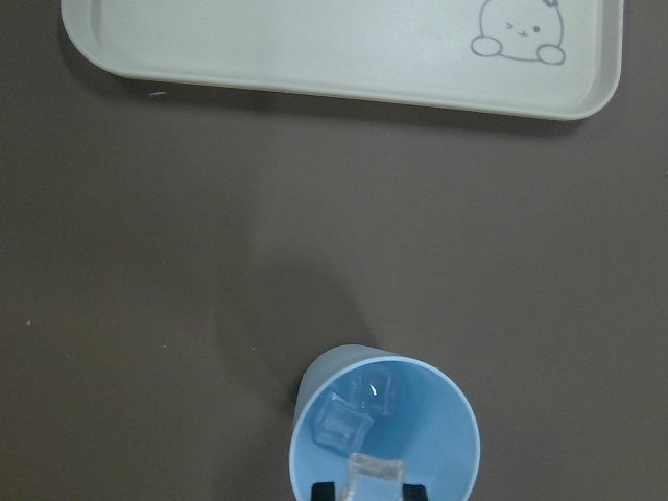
the ice at [341, 427] span across - 1 inch
the ice at [341, 427] depth (from camera) - 10 inches
